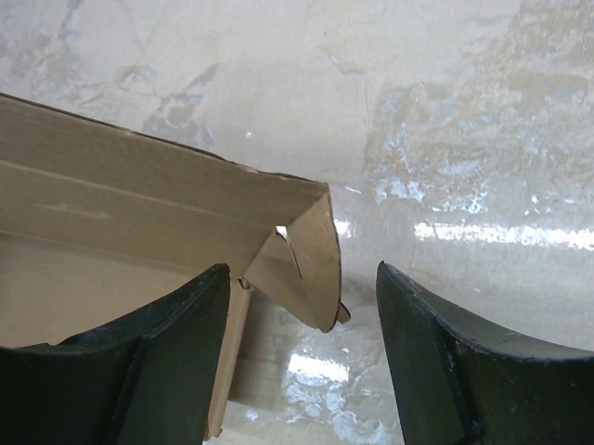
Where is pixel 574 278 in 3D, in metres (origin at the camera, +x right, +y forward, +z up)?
(0.137, 0.182, -0.026)

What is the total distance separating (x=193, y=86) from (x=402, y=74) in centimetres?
17.8

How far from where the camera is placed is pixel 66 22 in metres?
0.415

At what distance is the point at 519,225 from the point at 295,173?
142mm

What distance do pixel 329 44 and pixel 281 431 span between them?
0.881 ft

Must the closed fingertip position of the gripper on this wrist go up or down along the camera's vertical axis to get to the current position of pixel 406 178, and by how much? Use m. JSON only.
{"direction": "up", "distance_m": 0.049}

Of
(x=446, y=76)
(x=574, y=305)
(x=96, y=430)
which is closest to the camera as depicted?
(x=96, y=430)

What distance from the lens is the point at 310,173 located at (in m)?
0.253

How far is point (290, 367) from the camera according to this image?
23.8 centimetres

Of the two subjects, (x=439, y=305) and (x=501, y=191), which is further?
(x=501, y=191)

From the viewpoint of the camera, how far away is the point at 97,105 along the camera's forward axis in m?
0.365

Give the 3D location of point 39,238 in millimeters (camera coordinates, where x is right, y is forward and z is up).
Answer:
(-161, 220, -6)

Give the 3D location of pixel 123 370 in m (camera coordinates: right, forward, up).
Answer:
(-0.032, 0.064, -0.025)

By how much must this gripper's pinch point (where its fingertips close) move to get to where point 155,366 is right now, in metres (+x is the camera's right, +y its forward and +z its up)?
(-0.030, -0.072, -0.012)

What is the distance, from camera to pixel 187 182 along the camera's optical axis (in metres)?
0.102

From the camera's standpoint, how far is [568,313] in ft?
0.594

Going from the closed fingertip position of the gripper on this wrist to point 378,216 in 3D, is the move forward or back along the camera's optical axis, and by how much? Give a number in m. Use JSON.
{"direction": "forward", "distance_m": 0.080}

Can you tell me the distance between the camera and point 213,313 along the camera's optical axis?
0.410 feet

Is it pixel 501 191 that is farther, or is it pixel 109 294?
pixel 109 294

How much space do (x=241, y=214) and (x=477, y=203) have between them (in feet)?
0.485

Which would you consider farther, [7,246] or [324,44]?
[324,44]

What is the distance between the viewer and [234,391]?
25.2cm

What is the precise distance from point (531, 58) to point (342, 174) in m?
0.127

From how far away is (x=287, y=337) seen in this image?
0.242 meters

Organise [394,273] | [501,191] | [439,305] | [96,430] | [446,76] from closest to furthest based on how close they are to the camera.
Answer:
[96,430]
[439,305]
[394,273]
[501,191]
[446,76]

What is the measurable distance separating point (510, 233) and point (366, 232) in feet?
0.263

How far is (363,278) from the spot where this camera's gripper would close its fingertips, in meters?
0.087
